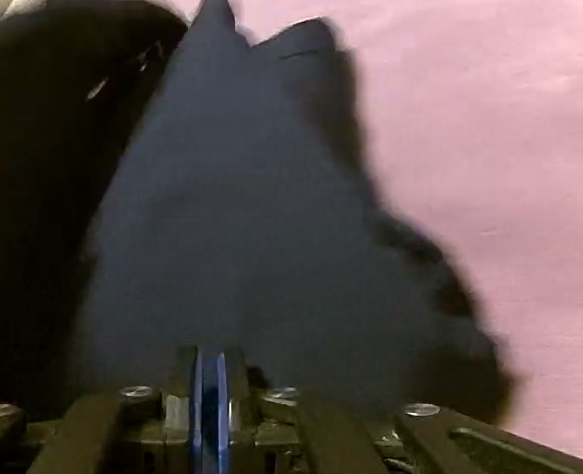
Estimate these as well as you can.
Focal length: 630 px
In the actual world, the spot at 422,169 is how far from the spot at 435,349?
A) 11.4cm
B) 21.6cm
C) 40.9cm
A) 11.4cm
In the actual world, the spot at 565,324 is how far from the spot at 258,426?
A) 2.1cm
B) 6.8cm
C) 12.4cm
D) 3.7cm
C) 12.4cm
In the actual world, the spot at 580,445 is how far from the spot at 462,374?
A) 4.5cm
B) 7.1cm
A) 4.5cm
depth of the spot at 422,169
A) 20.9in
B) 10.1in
B) 10.1in
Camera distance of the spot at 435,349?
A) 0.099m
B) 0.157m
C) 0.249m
B) 0.157m
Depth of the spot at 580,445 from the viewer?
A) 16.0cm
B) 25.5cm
A) 16.0cm
